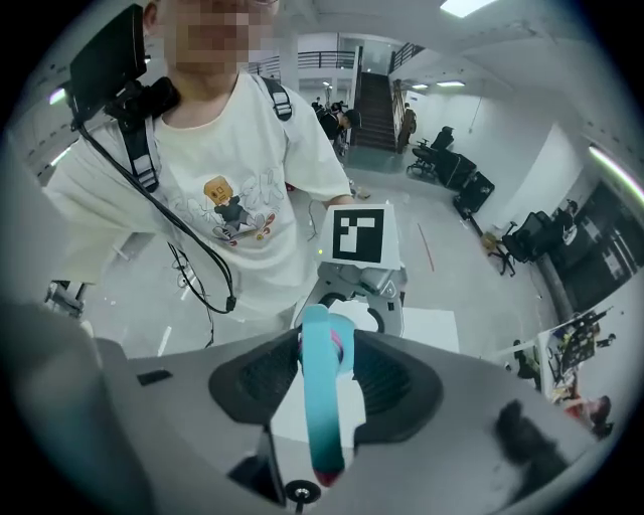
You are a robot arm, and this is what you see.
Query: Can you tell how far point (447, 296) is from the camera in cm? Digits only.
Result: 148.0
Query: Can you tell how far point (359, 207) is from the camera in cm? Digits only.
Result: 14.3
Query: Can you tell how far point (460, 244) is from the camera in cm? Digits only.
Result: 197.2
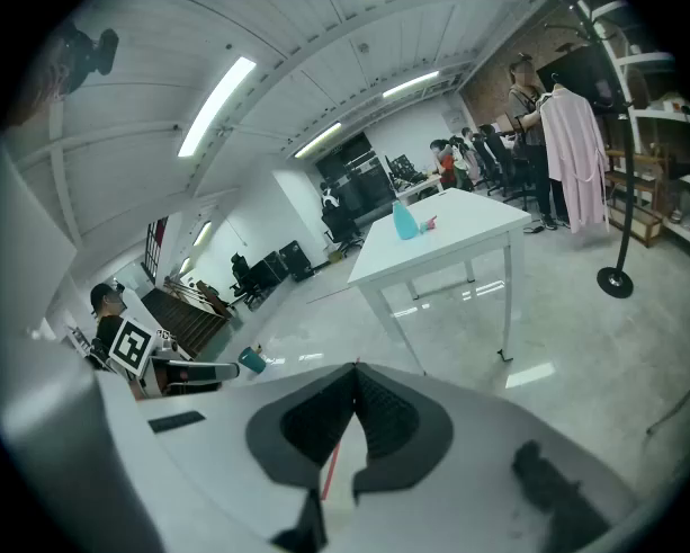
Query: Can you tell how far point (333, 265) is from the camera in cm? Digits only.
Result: 371.0
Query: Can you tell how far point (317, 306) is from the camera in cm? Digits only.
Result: 241.2
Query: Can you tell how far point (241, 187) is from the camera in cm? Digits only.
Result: 340.3
